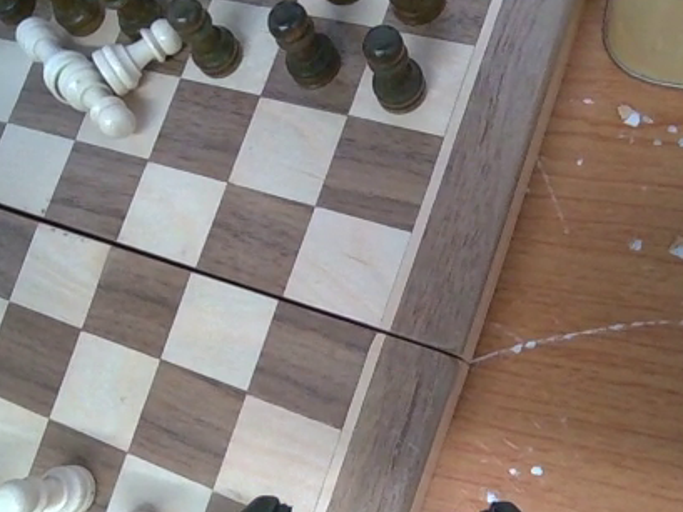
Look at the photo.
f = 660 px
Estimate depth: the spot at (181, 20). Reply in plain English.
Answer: Along the camera's viewing axis, the spot at (181, 20) is 19.6 centimetres out.
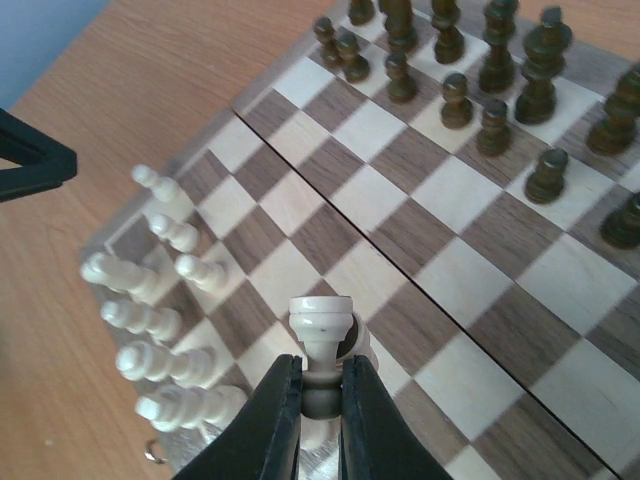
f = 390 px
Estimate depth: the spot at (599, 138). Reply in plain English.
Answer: Along the camera's viewing axis, the spot at (599, 138) is 16.3 centimetres out.
